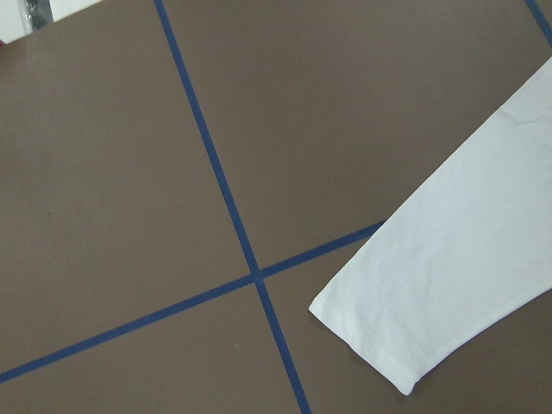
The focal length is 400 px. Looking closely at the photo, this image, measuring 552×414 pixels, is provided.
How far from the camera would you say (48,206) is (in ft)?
1.60

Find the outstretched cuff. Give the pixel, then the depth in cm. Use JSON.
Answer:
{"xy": [388, 344], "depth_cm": 41.6}

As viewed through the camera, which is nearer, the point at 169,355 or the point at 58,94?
the point at 169,355

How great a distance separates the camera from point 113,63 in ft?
1.71

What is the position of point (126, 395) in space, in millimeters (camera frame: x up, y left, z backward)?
(-201, 162, -432)

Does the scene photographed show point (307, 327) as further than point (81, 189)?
No

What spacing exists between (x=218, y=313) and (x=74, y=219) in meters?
0.21

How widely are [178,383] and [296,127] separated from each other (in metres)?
0.31

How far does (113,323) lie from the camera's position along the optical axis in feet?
1.47

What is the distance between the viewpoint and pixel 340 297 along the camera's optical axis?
428mm

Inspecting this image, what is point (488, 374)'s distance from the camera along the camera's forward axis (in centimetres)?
40.2

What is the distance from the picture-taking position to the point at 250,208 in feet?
1.50

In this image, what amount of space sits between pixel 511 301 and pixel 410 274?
0.10 m

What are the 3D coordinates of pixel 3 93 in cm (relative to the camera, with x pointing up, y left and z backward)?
(15.4, 36.2, -53.0)

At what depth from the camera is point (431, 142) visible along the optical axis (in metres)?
0.45

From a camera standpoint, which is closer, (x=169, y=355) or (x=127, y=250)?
(x=169, y=355)

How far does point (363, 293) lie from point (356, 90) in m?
0.24

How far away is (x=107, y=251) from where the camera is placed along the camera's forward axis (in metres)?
0.47
